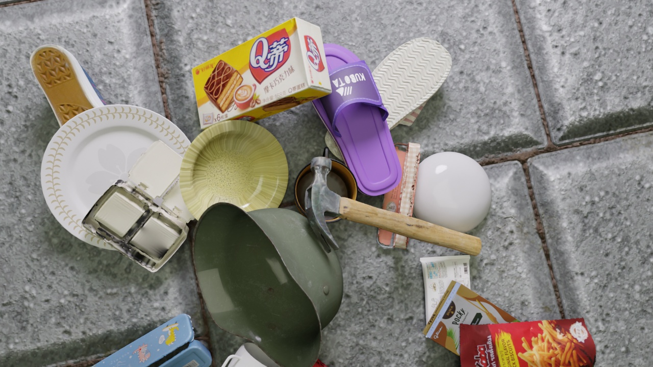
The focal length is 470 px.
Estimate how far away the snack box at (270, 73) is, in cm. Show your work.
Edges: (196, 97), (324, 51)
Actual span ≈ 21.6 cm
Span in the image = √((324 - 196)² + (97 - 51)²) = 136 px
Distance = focal length · actual span / span in the image = 470 · 21.6 / 136 = 74.6 cm
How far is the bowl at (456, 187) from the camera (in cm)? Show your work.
Edges: (452, 151), (452, 229)
Actual span ≈ 13.5 cm
Span in the image = 229 - 151 = 78 px
Distance = focal length · actual span / span in the image = 470 · 13.5 / 78 = 81.3 cm
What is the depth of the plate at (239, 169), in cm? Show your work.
Edges: (180, 169), (288, 169)
Actual span ≈ 17.9 cm
Span in the image = 288 - 180 = 108 px
Distance = focal length · actual span / span in the image = 470 · 17.9 / 108 = 77.9 cm
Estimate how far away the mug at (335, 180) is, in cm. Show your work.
Edges: (344, 164), (299, 212)
Actual span ≈ 11.0 cm
Span in the image = √((344 - 299)² + (212 - 164)²) = 66 px
Distance = focal length · actual span / span in the image = 470 · 11.0 / 66 = 78.3 cm
